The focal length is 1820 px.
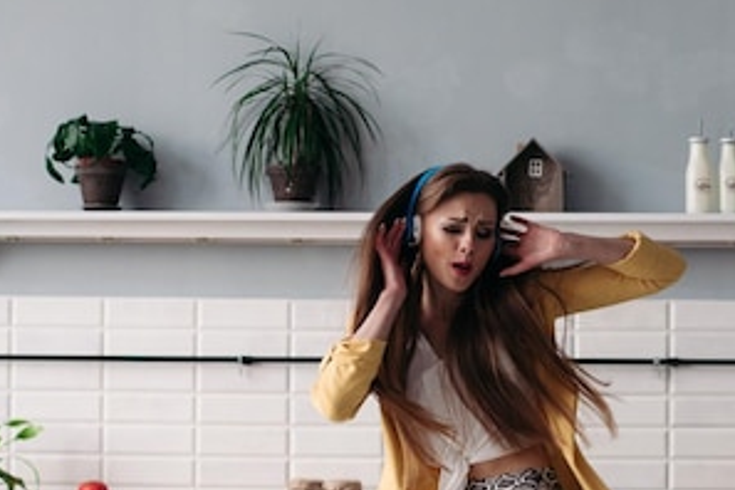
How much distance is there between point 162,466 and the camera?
4677 mm

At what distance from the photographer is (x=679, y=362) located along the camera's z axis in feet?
15.0

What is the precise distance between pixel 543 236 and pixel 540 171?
1.08m

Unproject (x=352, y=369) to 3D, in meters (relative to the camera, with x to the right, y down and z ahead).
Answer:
(-0.03, 0.23, 3.32)

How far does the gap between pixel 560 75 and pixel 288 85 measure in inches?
27.3

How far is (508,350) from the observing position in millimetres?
3456

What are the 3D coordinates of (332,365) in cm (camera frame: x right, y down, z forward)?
(-6, 22, 335)

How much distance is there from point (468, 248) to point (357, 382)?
32 cm

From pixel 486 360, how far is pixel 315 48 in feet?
4.92

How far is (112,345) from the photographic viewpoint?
186 inches

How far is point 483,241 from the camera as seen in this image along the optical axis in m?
3.39

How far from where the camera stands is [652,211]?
461 centimetres

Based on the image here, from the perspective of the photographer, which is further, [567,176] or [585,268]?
[567,176]

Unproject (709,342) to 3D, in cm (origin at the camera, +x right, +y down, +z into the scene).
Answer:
(87, 25, 459)

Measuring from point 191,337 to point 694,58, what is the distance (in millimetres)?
1473

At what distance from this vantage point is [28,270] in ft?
15.6

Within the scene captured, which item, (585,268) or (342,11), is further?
(342,11)

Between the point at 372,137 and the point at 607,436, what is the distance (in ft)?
3.18

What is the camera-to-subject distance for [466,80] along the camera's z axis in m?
4.68

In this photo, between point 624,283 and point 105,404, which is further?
point 105,404

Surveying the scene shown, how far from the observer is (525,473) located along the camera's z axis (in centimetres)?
341
